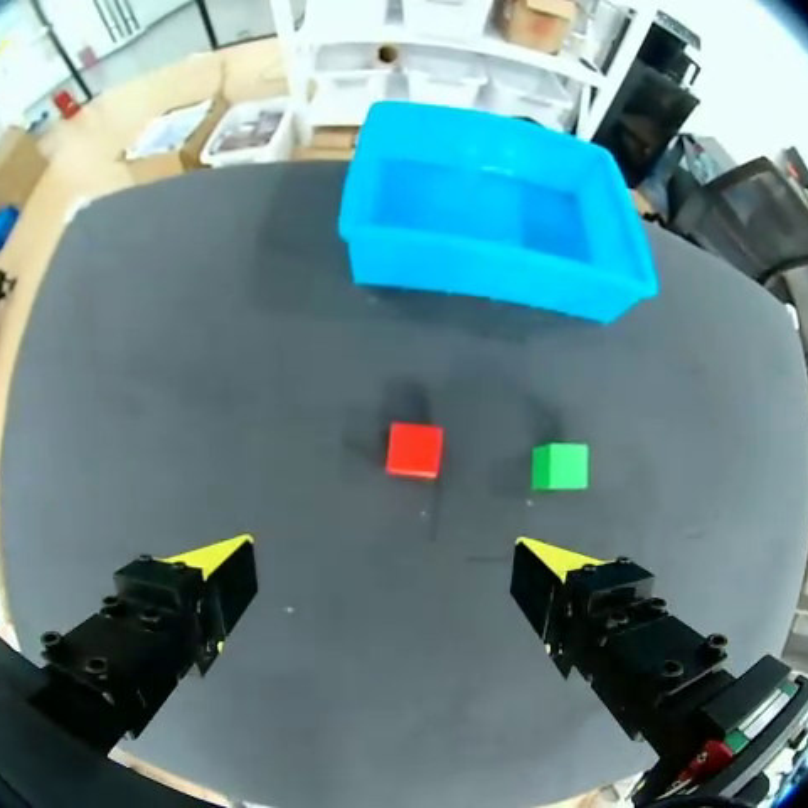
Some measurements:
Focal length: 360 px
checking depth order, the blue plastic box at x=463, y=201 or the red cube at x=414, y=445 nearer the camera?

red cube

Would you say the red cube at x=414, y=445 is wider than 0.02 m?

Yes

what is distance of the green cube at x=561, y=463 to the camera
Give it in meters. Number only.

0.211

